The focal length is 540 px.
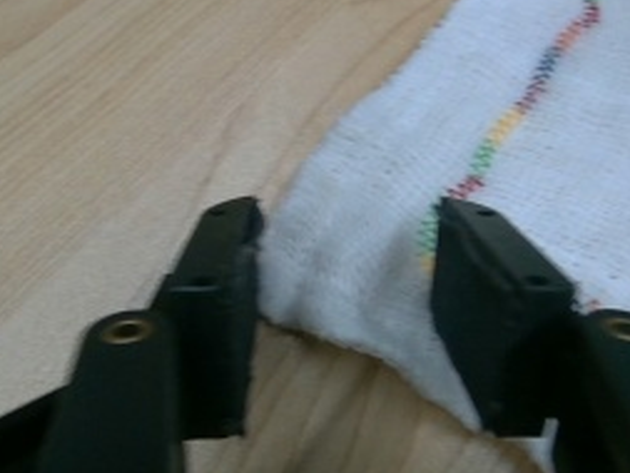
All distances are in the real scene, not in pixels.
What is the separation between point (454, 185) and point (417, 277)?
22 millimetres

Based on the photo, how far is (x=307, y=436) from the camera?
0.318 feet

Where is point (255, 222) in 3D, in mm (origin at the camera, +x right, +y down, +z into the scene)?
(-11, -2, 97)

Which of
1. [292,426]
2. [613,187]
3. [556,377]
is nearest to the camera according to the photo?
[556,377]

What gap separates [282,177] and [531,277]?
0.205 ft

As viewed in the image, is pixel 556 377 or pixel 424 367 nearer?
pixel 556 377

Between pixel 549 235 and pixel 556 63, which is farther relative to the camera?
pixel 556 63

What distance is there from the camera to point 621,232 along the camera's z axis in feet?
0.381

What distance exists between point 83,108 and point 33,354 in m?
0.059

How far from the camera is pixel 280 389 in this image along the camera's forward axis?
3.95 inches

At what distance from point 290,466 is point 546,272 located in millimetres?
55

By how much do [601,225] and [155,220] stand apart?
0.096m

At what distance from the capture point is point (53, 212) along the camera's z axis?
0.114 metres

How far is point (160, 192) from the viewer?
0.386ft

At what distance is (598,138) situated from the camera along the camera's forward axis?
4.99 inches

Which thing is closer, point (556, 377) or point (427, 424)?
point (556, 377)

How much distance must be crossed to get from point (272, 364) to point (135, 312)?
37 millimetres

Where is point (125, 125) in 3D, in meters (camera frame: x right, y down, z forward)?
(-0.044, -0.026, 0.125)

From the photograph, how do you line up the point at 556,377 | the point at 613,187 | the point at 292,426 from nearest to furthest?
1. the point at 556,377
2. the point at 292,426
3. the point at 613,187

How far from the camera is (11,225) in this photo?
0.112 meters

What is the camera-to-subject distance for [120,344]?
0.067 m

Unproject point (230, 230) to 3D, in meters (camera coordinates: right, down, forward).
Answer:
(-0.014, -0.001, 0.089)

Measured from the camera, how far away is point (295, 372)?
0.102 m
